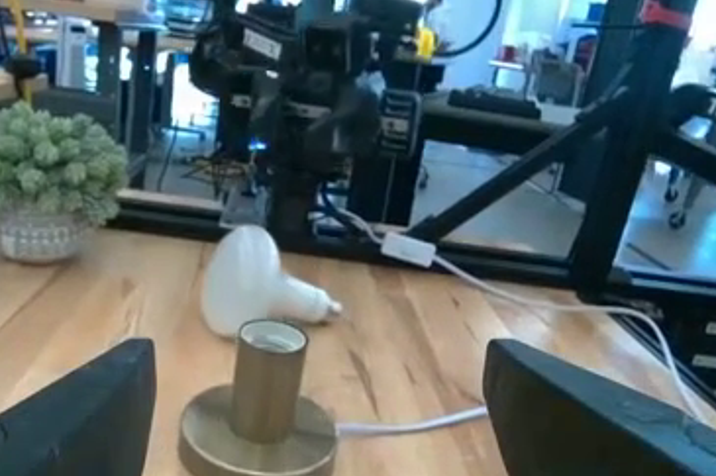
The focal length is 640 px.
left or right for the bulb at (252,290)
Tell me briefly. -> left
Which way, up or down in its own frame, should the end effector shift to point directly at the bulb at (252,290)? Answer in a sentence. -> Move down.
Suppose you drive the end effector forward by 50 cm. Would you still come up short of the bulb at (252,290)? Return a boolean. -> false
